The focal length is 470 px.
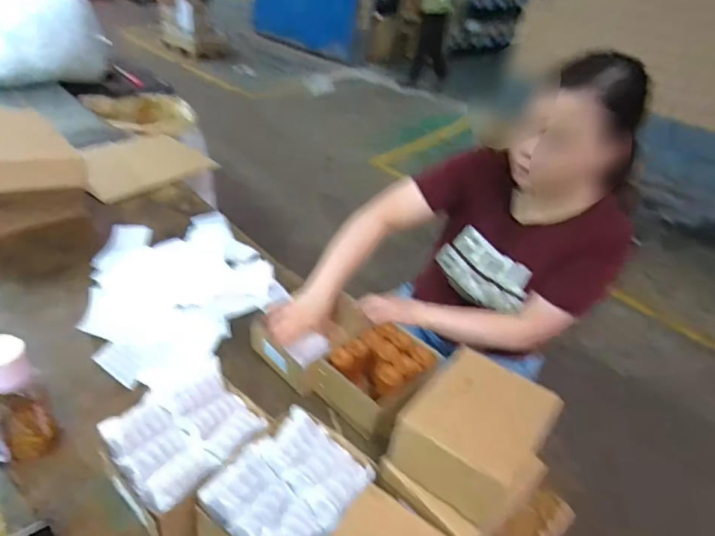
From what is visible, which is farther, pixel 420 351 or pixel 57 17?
pixel 57 17

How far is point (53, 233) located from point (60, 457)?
2.115 feet

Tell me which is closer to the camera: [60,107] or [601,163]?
[601,163]

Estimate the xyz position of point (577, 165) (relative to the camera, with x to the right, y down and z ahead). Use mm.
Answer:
(364, -172, 844)

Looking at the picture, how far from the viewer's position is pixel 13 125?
4.631 ft

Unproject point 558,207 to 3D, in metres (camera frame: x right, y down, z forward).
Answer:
(0.354, -0.108, 0.896)

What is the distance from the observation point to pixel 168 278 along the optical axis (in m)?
0.970

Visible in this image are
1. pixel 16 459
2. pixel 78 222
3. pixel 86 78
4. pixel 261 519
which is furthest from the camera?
pixel 86 78

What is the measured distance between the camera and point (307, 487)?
626mm

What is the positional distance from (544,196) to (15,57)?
7.094ft

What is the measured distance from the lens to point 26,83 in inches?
73.96

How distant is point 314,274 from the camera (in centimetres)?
92.1

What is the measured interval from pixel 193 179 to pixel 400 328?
1654 millimetres

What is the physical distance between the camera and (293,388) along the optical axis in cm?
84.8

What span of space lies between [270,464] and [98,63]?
222.0cm

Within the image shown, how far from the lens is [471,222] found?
3.204ft

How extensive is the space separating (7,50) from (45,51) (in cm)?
14.9

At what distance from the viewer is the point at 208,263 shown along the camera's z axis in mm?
1026

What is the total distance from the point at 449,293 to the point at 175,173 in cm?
97.1

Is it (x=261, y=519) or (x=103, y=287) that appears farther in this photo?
(x=103, y=287)

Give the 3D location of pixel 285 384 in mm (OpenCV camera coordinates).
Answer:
(-135, 214, 853)

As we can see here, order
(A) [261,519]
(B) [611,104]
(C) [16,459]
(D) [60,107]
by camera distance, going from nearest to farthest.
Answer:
(A) [261,519], (C) [16,459], (B) [611,104], (D) [60,107]

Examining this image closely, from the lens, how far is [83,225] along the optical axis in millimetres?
1143
